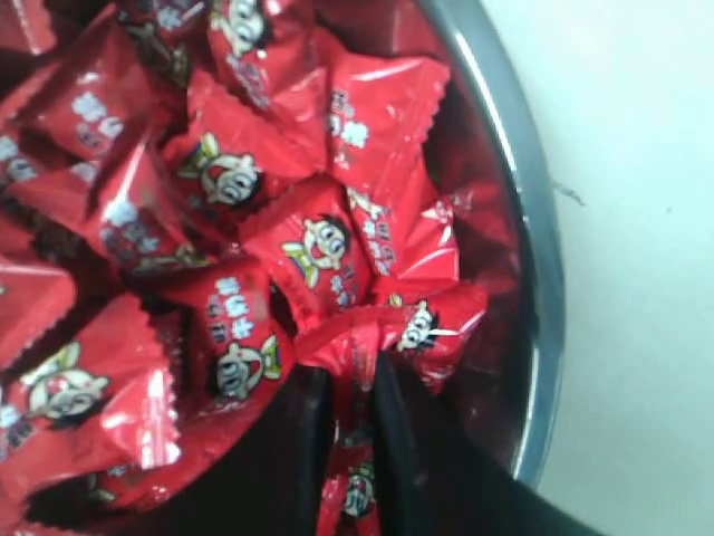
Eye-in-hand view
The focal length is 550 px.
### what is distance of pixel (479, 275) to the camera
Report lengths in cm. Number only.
11.9

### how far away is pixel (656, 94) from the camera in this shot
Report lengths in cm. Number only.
14.6

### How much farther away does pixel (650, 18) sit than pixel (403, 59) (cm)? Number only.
4.1

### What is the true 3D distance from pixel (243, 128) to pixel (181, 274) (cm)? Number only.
3.1

